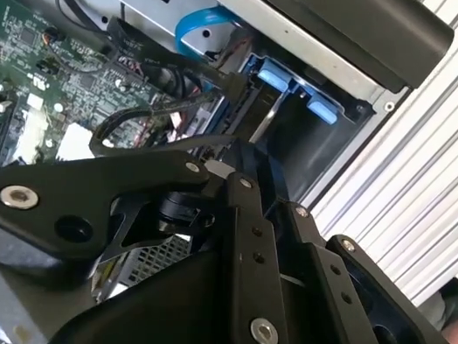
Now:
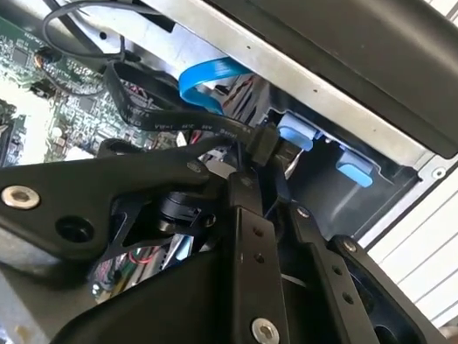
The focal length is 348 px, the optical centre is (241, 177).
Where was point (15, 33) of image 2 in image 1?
[24, 14]
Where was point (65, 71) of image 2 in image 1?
[68, 50]
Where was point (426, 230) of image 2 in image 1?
[400, 209]
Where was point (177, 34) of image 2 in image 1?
[174, 2]
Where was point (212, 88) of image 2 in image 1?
[203, 54]
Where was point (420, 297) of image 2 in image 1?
[397, 277]
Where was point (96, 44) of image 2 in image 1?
[98, 26]
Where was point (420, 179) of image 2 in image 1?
[374, 112]
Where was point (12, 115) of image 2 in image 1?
[16, 93]
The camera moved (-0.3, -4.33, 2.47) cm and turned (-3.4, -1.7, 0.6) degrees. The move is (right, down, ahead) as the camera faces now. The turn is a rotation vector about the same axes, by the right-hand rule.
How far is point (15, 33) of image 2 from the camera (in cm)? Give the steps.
In image 1: (24, 14)
Lens distortion: small
Without the rotation = (24, 14) rotated by (3.4, 1.7, -0.6) degrees = (30, -6)
Disparity in y = -6 - 33 = -39 px
Pixels from centre = -6 - 177 = -183 px
Depth = (focal length · move down - pixels from centre · move ahead) / disparity = (348 · (-4.33) - (-183) · 2.47) / (-39) = (-1506.84 - (-452.01)) / (-39) = -1054.83 / (-39) = 27.0 cm
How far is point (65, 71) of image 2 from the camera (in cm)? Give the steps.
In image 1: (68, 50)
Lens distortion: small
Without the rotation = (68, 50) rotated by (3.4, 1.7, -0.6) degrees = (75, 30)
Disparity in y = 30 - 71 = -41 px
Pixels from centre = 30 - 177 = -147 px
Depth = (focal length · move down - pixels from centre · move ahead) / disparity = (348 · (-4.33) - (-147) · 2.47) / (-41) = (-1506.84 - (-363.09)) / (-41) = -1143.75 / (-41) = 27.9 cm
